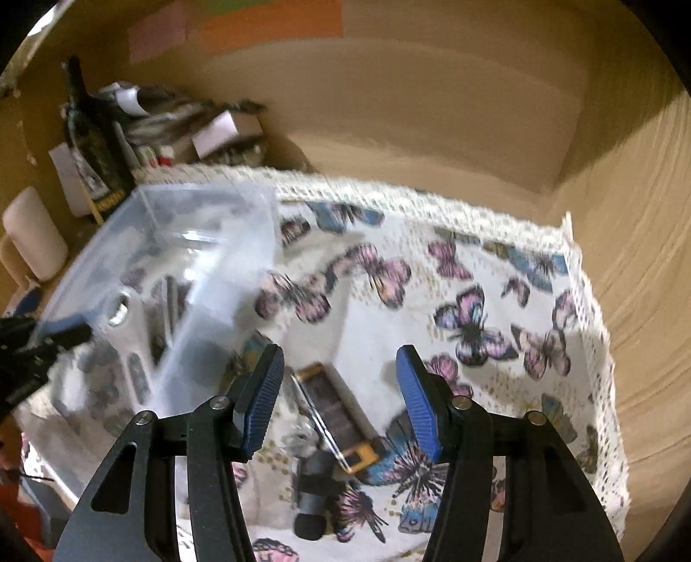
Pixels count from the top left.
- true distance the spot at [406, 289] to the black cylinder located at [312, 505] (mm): 182
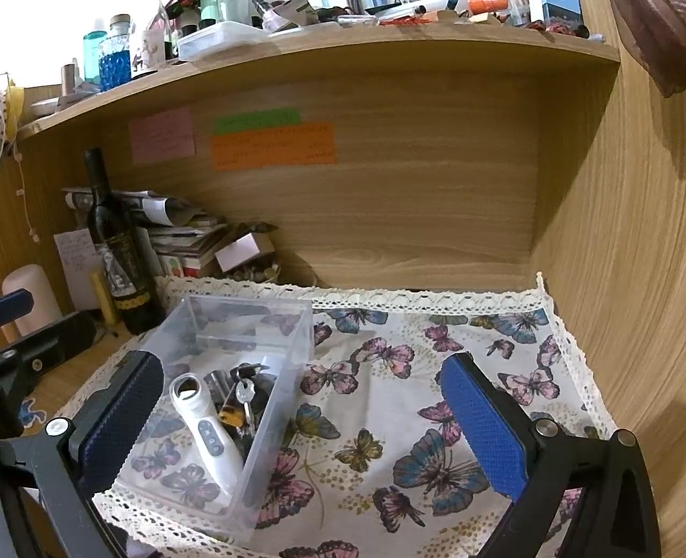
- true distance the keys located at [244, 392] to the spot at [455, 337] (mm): 265
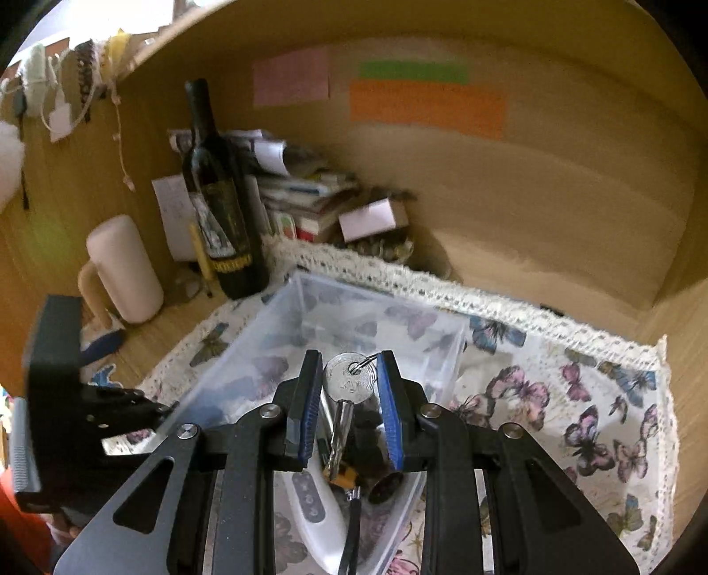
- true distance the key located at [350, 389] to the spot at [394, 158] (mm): 313
